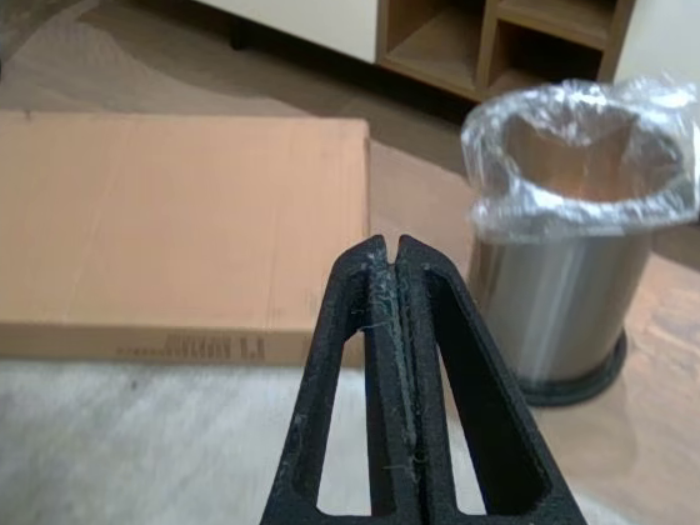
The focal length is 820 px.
point (398, 159) observed depth:
139.3 cm
line length the trash bin seen at (570, 260) to point (583, 295):
6.0 cm
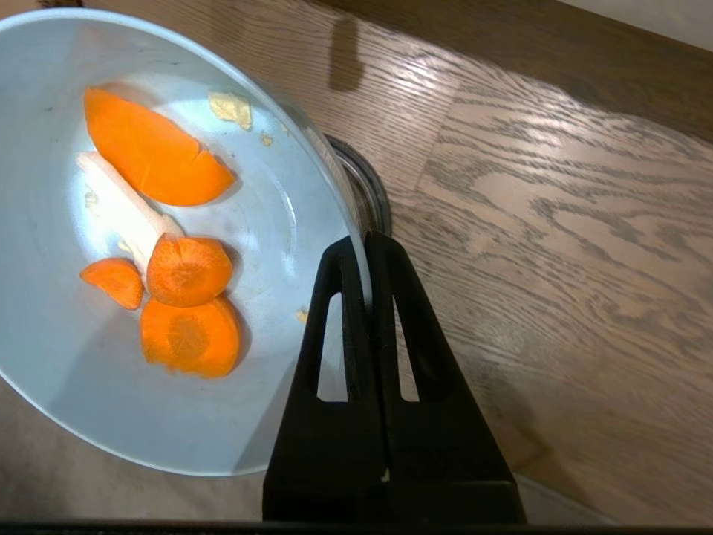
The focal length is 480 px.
point (296, 38) observed depth:
55.6 cm
line length point (91, 373) to the pale blue dish seen at (32, 244):
4.5 cm
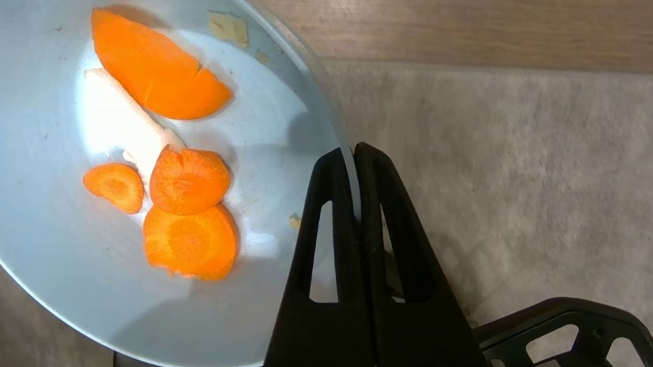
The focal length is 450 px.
point (462, 58) observed depth:
72.8 cm
line length the scraps seen at (175, 198) to the dish seen at (35, 157):
4.7 cm
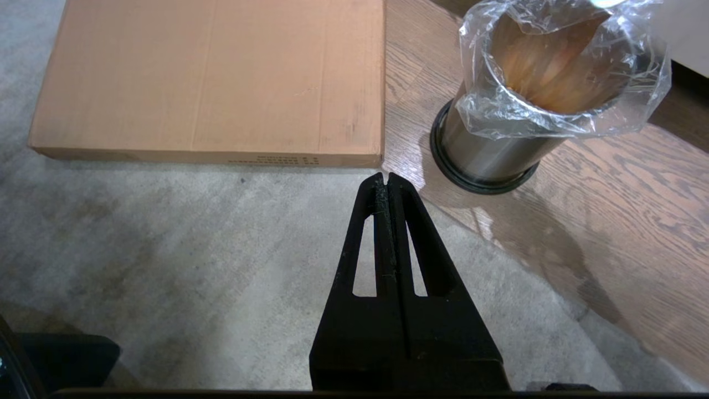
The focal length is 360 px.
point (601, 225) observed depth:
72.8 cm
line length the carpet seen at (166, 250) to the cardboard box seen at (210, 77):
36.5 cm
